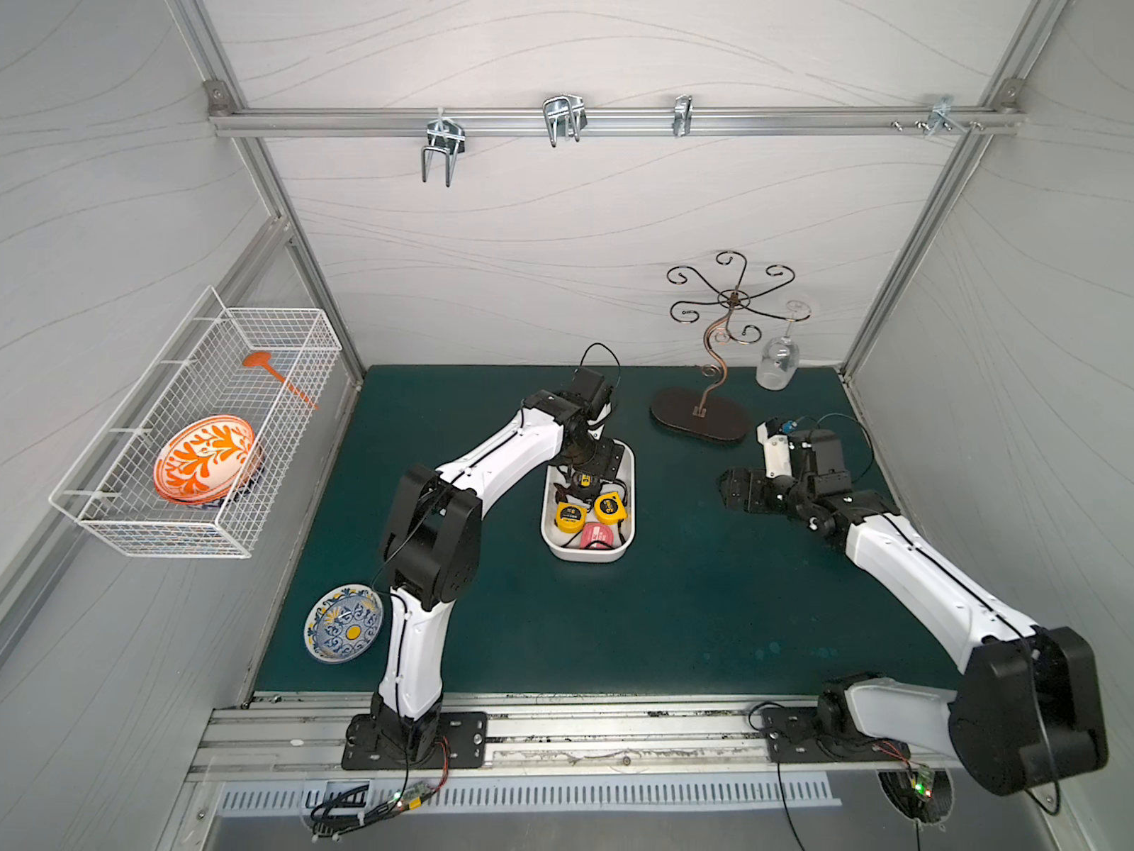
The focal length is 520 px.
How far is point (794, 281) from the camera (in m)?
0.920
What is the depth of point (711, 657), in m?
0.824
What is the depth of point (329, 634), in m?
0.829
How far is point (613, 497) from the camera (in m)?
0.981
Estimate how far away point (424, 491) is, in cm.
53.7
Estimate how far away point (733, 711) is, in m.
0.786
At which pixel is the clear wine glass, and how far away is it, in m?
(779, 359), 0.966 m
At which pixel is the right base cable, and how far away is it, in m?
(759, 703), 0.760 m
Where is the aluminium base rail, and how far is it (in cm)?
(801, 727), 75.9 cm
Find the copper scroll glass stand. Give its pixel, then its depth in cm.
(681, 410), 113.6 cm
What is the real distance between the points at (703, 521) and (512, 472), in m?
0.439
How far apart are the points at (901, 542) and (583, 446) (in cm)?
42.4
